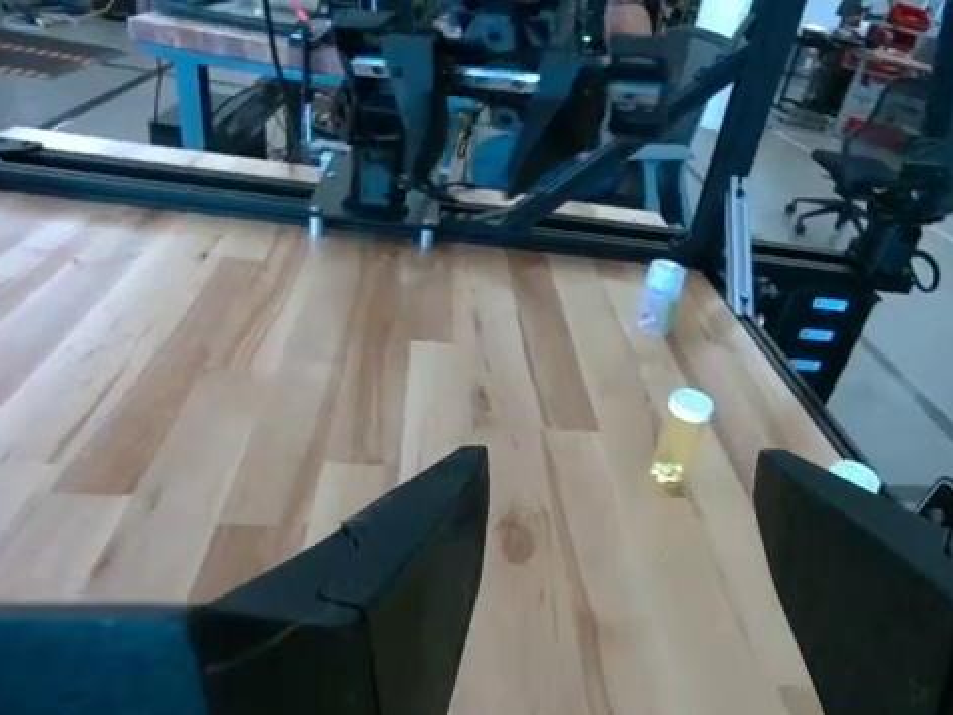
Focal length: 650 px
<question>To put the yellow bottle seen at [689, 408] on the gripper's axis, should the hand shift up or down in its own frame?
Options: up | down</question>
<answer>down</answer>
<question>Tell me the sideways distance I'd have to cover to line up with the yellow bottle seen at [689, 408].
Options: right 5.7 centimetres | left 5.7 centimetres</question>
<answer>right 5.7 centimetres</answer>
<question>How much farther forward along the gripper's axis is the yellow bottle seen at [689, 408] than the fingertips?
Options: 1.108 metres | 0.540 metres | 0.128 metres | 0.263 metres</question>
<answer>0.263 metres</answer>
